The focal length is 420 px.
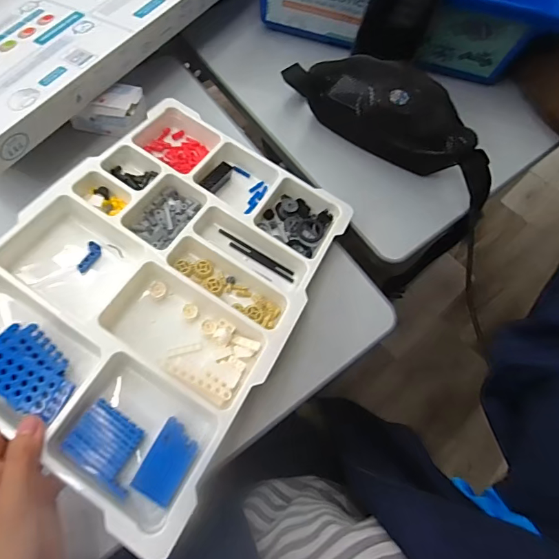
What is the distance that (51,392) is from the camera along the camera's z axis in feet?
1.09

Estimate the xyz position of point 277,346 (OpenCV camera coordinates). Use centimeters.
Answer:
(-0.4, 5.8, 39.1)

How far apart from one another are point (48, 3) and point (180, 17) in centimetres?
24.7

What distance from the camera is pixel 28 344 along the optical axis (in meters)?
0.34

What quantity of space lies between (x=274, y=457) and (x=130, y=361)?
33.1 centimetres

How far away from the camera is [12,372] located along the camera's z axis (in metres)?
0.33

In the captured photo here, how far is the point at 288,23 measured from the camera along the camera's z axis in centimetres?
57.8

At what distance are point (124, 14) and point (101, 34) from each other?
0.163 ft

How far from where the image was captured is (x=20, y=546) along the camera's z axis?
0.29 metres

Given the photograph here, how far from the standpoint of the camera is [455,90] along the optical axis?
0.63m

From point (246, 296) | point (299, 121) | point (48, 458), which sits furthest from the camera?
point (299, 121)

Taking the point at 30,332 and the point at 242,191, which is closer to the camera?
the point at 30,332

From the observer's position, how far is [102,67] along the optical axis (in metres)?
0.44

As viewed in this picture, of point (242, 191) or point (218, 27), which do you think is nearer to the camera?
point (242, 191)

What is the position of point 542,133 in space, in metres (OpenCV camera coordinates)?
(0.355, -0.202, 0.590)

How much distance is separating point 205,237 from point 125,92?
8.65 inches

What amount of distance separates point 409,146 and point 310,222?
15.1cm

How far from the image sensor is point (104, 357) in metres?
0.34

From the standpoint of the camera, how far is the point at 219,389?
0.38m

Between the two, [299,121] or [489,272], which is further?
[489,272]

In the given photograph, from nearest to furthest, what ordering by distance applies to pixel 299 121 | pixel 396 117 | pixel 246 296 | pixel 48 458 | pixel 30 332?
1. pixel 48 458
2. pixel 30 332
3. pixel 246 296
4. pixel 396 117
5. pixel 299 121

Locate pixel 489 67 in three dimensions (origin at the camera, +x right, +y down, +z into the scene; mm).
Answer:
(285, -292, 572)

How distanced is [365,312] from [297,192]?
157 millimetres
